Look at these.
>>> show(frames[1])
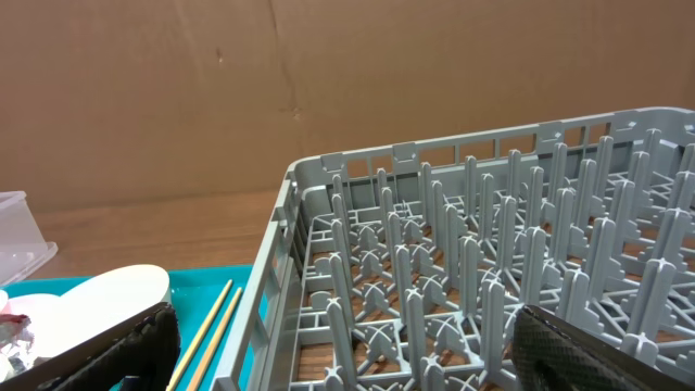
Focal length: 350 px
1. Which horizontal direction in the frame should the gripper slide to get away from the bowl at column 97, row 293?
right
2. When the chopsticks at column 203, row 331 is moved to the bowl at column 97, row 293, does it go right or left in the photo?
left
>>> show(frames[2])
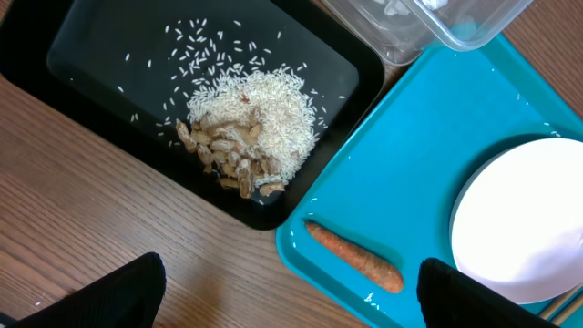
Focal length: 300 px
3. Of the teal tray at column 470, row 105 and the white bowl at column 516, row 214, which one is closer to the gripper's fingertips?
teal tray
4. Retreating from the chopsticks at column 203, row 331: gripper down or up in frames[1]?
up
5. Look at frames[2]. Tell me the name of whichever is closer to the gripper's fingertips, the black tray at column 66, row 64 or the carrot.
carrot
